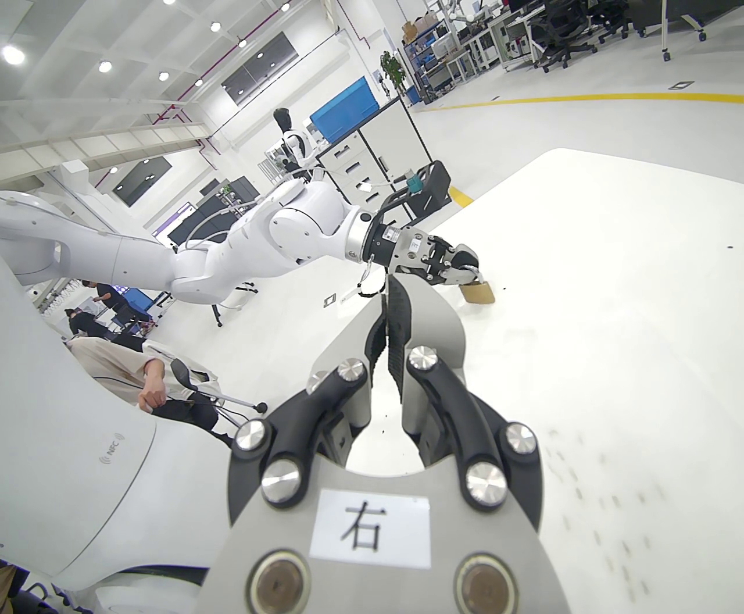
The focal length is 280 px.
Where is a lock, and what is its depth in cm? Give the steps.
Location: (479, 293)
Opposite edges: (464, 297), (492, 290)
Size in pixels = √((492 - 464)² + (297 - 290)²) = 29 px
True size ≈ 3.9 cm
Depth = focal length × true size / size in pixels = 280 × 3.9 / 29 = 37.7 cm
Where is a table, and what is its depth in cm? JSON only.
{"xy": [611, 245], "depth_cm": 34.2}
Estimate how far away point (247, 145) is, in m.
5.60
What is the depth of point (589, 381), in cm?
25.5
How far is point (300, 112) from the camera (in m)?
5.54
